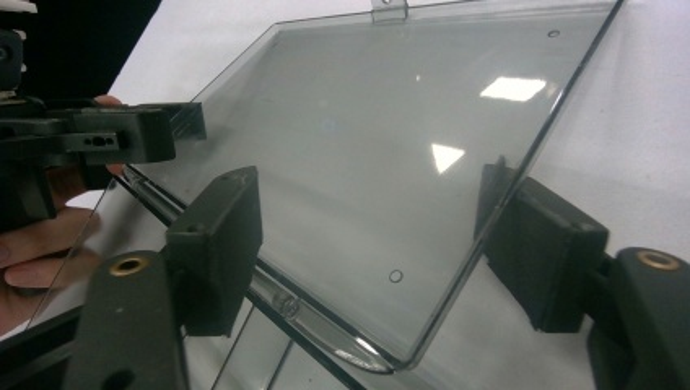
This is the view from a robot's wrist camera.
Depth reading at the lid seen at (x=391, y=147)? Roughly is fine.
13 cm.

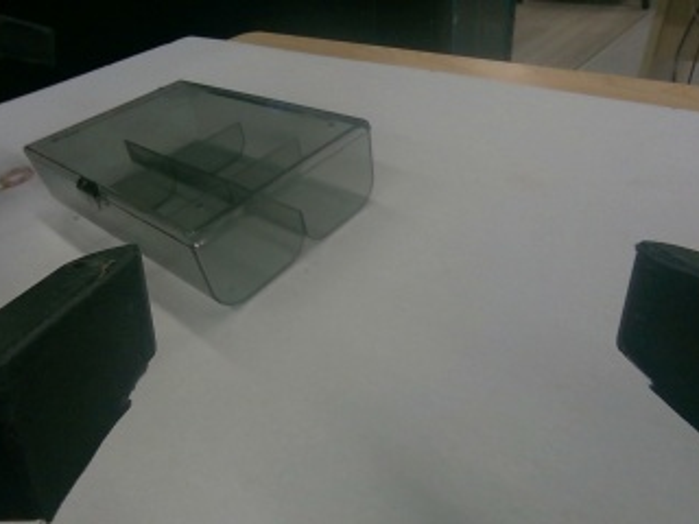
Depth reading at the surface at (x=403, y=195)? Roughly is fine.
29 cm.

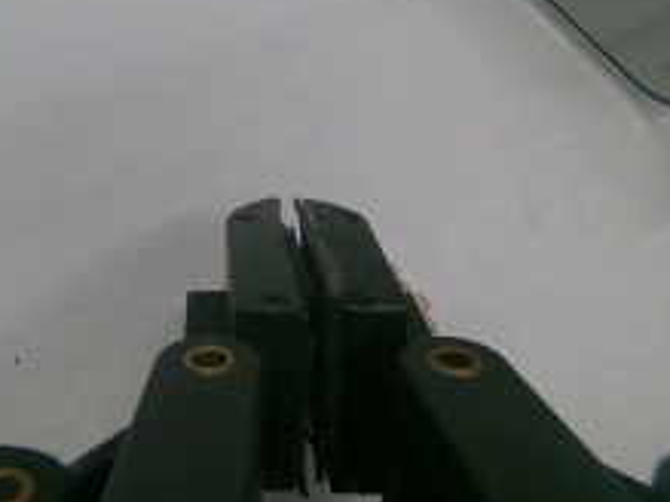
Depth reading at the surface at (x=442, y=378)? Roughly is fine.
7 cm.

